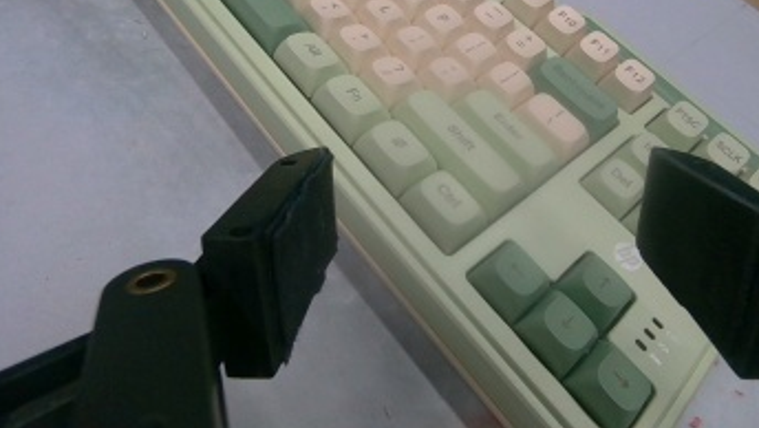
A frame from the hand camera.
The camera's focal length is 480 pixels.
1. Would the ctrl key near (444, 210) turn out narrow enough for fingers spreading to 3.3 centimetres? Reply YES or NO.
YES
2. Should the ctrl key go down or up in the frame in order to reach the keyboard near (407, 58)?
up
